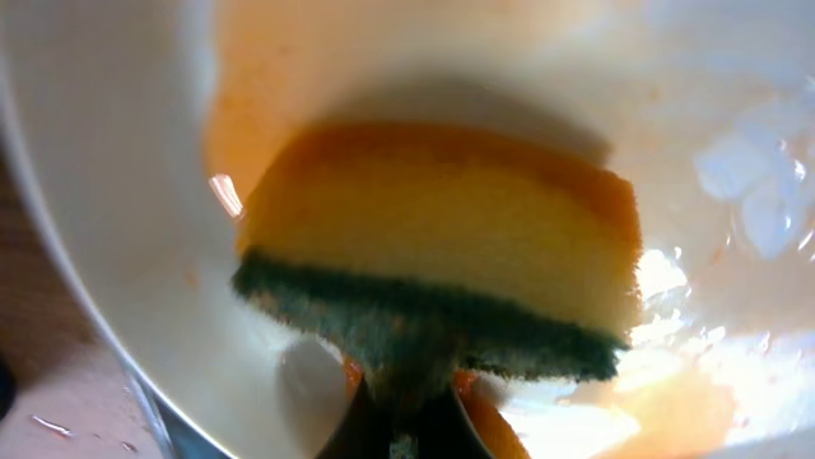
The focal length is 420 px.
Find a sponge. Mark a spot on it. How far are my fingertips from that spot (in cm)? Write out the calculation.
Where the fingertips would meet: at (404, 377), depth ≈ 9.5 cm
Sponge: at (439, 242), depth ≈ 6.2 cm
Ahead = object depth - fingertip depth = 6.2 - 9.5 = -3.3 cm
Right of the fingertips ≈ 0.6 cm
Down from the fingertips ≈ -3.2 cm
Distance = sqrt(ahead^2 + right^2 + down^2) = sqrt((-3.3)^2 + 0.6^2 + (-3.2)^2) = 4.6 cm
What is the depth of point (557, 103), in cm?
6.4
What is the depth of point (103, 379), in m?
0.13
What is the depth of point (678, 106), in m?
0.06
